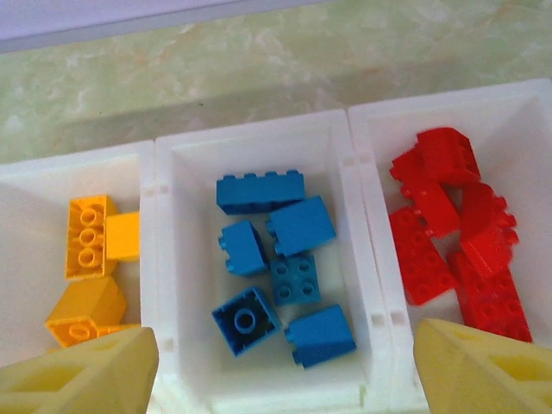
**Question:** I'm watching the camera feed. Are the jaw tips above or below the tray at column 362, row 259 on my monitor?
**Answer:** below

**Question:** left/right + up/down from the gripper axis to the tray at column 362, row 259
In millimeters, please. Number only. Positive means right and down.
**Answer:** (44, 29)

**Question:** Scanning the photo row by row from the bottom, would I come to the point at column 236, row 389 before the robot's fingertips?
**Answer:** yes

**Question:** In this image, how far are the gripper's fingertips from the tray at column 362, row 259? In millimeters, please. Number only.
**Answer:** 99

